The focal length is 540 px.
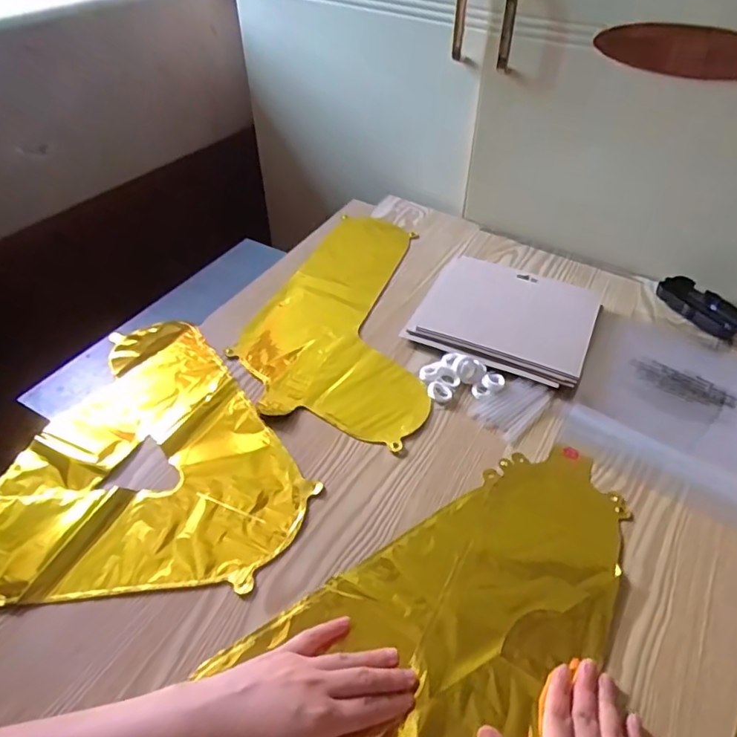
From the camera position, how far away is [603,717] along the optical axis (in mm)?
372

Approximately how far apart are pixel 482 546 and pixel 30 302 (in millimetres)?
928

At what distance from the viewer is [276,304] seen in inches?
27.99

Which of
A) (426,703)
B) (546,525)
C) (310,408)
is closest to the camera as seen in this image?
(426,703)

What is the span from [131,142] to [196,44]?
9.43 inches

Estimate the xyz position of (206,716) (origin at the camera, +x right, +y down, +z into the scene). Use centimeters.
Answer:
(-10.0, 21.5, 33.2)

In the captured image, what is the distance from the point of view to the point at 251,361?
2.072 ft

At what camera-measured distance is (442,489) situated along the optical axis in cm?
51.8

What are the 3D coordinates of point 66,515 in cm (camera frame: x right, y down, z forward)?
(-27.2, 13.2, 48.8)

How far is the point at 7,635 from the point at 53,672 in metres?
0.052

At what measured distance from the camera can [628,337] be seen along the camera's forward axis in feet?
2.193

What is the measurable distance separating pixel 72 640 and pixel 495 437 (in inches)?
16.32

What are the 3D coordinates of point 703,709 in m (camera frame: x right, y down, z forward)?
(0.243, 0.247, 0.388)

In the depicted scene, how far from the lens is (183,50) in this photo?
3.596 feet

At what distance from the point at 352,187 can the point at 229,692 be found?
3.504 feet

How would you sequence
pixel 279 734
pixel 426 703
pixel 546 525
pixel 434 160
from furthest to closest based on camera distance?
pixel 434 160 → pixel 546 525 → pixel 426 703 → pixel 279 734

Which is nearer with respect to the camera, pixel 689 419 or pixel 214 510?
pixel 214 510

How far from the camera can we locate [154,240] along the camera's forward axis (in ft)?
3.672

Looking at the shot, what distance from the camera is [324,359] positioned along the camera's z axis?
642mm

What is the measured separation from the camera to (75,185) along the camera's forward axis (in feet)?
3.419

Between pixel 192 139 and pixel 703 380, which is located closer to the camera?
pixel 703 380

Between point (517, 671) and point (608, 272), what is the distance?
58.1cm
